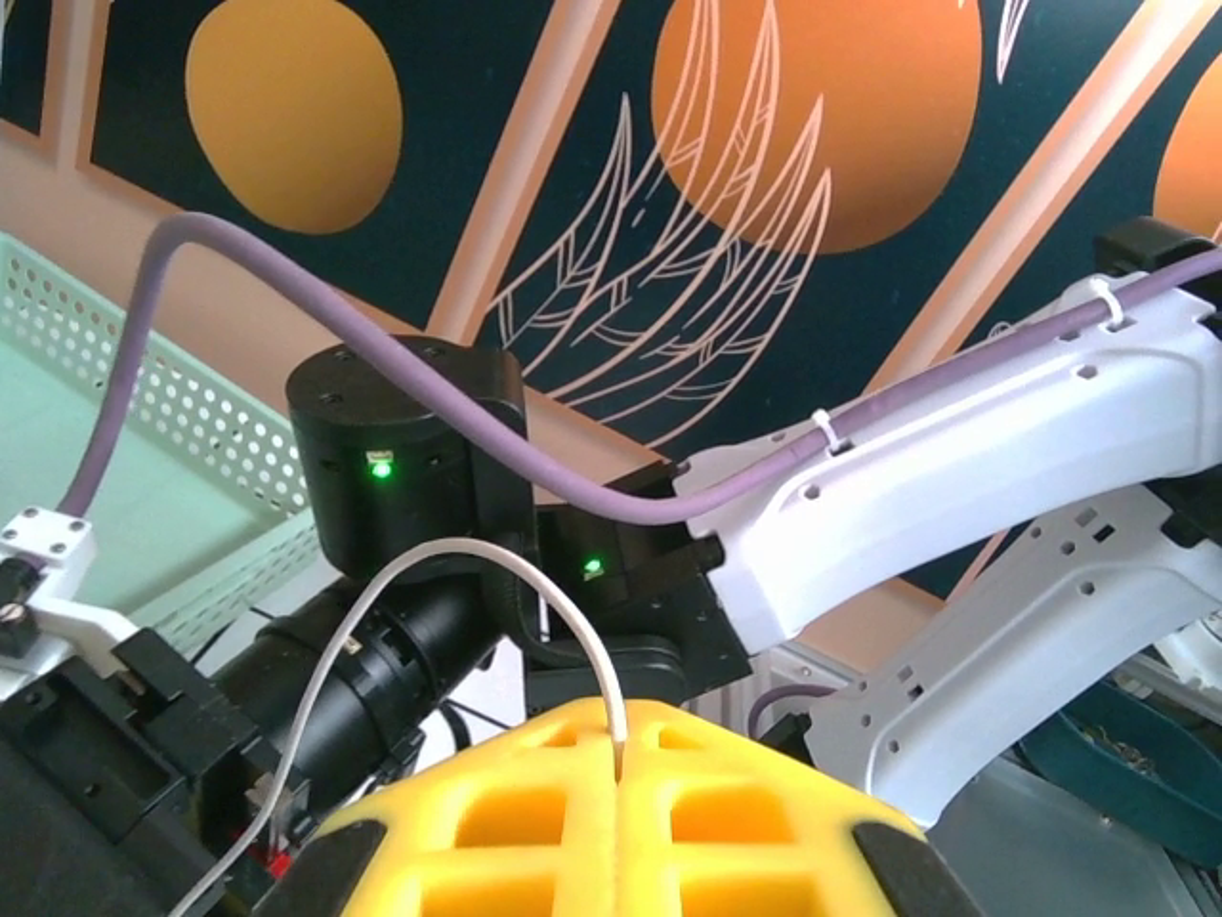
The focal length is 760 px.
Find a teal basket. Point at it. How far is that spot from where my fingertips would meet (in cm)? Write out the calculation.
Where the fingertips would meet: pixel (618, 738), depth ~ 9.4 cm
Teal basket: pixel (1110, 749), depth ~ 71.1 cm
Ahead = object depth - fingertip depth = 71.1 - 9.4 = 61.7 cm
Right of the fingertips ~ 47.7 cm
Down from the fingertips ~ 23.9 cm
Straight-line distance = sqrt(ahead**2 + right**2 + down**2) = sqrt(61.7**2 + 47.7**2 + 23.9**2) = 81.6 cm
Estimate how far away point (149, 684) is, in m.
0.18
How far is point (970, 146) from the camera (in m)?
0.53
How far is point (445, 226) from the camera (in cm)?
61.0
